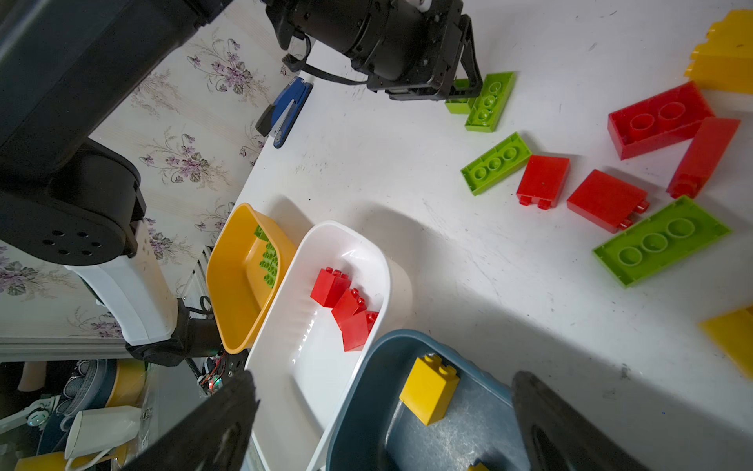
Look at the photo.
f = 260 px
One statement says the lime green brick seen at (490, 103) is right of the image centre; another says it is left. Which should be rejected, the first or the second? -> the second
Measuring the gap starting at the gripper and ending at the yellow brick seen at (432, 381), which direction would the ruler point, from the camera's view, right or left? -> right
